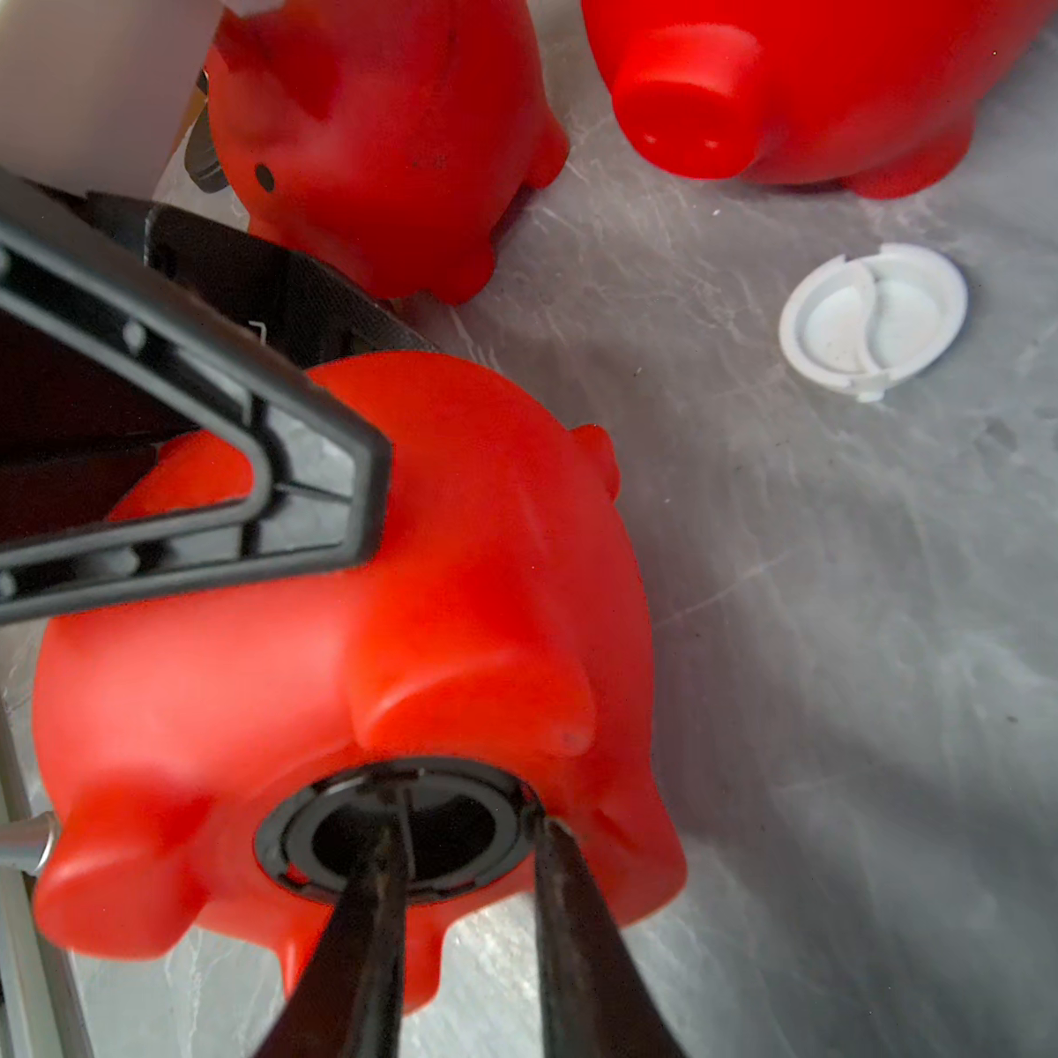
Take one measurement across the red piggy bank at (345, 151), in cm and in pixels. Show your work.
Real size: about 12.3 cm
Edges: (218, 151), (567, 151)
Size in the image = 567 - 218 = 349 px
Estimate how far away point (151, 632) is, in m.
0.081
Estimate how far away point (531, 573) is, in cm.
8.2
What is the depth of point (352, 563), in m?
0.070
